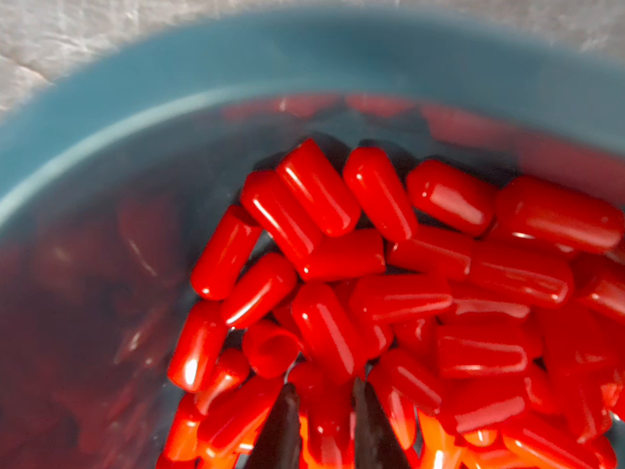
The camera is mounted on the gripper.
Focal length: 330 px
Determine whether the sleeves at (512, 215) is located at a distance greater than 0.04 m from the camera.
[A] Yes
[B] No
[A]
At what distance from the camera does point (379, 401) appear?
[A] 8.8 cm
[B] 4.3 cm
[A]
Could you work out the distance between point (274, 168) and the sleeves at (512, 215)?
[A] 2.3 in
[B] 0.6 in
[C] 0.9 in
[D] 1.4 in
[A]
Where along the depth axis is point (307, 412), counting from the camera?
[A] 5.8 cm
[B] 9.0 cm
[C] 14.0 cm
[B]
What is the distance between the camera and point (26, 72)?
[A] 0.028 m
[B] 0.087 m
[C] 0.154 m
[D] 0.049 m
[B]
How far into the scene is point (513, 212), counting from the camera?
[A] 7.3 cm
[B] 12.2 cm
[A]
